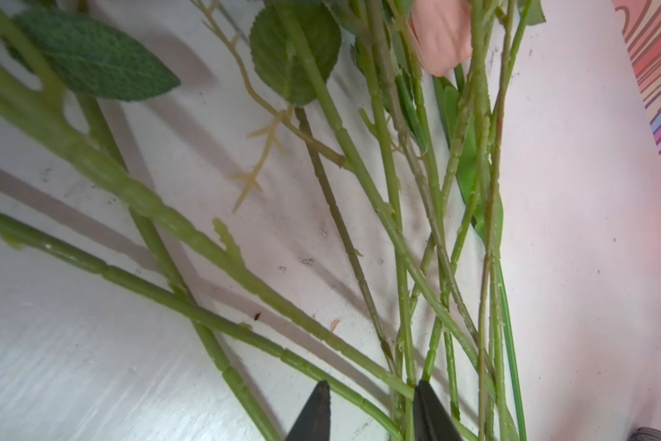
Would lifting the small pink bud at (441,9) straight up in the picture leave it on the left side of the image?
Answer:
No.
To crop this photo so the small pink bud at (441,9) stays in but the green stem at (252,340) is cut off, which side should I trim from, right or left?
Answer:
Left.
